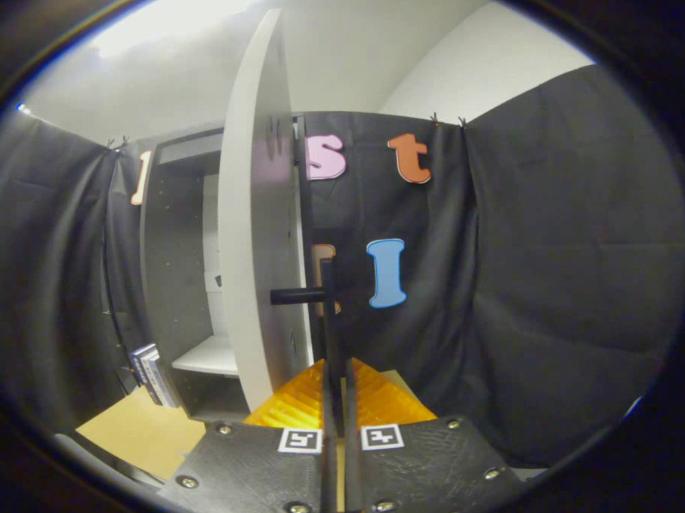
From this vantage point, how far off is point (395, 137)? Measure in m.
0.987
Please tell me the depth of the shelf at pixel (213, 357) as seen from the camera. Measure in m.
0.513
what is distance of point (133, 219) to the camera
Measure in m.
0.793
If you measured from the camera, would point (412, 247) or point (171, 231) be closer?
point (171, 231)
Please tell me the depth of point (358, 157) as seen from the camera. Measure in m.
0.973
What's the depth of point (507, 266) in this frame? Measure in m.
0.892
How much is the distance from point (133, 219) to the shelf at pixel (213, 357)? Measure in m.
0.825
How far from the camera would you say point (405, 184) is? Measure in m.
0.999
